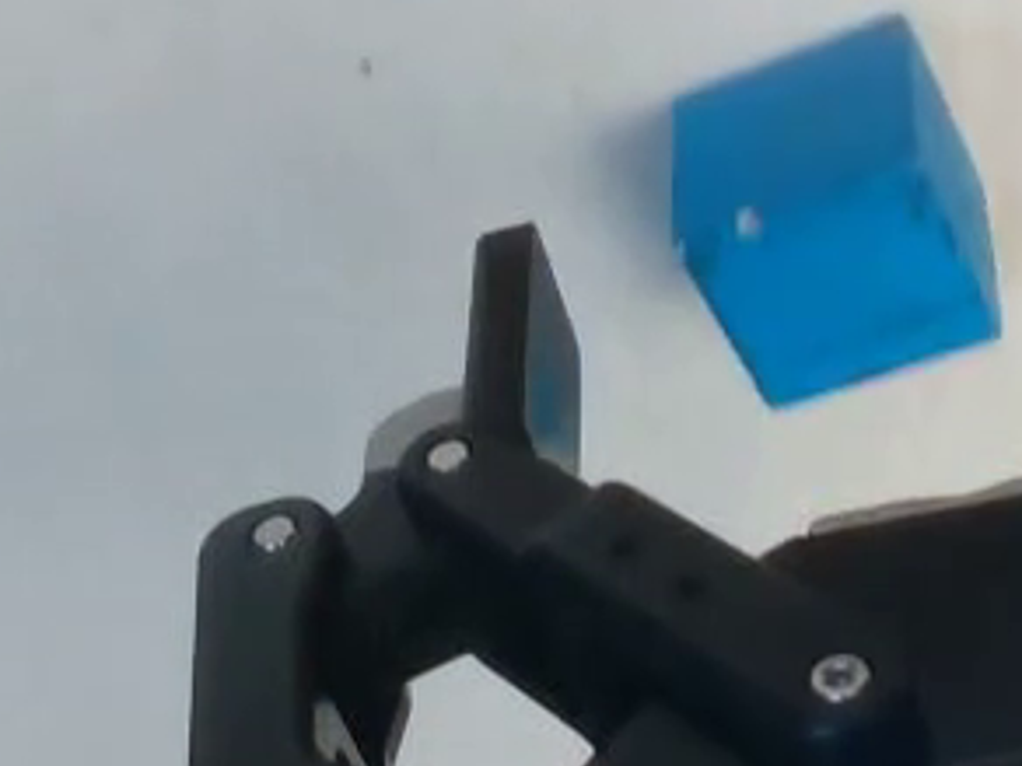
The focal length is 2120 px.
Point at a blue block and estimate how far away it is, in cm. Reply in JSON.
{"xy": [831, 211], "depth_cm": 39.3}
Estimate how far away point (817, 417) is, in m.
0.497
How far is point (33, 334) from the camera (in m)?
0.486
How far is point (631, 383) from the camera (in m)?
0.491
